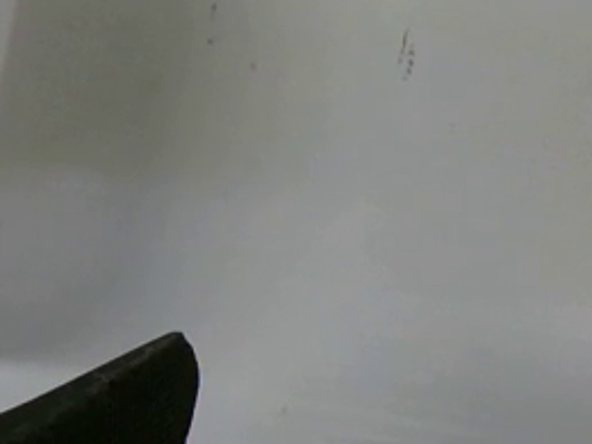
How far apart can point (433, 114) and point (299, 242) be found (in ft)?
0.232

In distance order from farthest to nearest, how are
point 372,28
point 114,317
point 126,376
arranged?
point 372,28, point 114,317, point 126,376

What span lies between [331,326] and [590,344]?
10.3 cm

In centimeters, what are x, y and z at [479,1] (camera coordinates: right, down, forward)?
(7.2, -8.7, 34.7)

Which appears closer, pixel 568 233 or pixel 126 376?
pixel 126 376

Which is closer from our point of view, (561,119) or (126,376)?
(126,376)

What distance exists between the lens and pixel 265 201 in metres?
0.330

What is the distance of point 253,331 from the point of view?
0.324m

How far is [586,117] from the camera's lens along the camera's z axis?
1.141 feet

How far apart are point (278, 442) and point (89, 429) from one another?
0.210 meters

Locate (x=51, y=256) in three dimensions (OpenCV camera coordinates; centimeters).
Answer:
(-7.9, 1.2, 31.9)

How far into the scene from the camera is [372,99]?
0.338m

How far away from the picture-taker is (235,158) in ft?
1.082

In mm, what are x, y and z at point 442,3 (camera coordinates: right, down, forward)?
(57, -85, 345)

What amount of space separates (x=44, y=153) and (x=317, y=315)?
4.19 inches

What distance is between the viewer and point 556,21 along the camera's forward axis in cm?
35.1

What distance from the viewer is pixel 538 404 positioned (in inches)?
13.10

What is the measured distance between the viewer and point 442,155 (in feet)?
1.112

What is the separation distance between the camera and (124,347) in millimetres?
319

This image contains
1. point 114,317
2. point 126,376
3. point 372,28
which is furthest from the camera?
point 372,28

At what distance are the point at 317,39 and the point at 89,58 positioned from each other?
79mm

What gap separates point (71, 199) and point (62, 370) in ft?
0.187
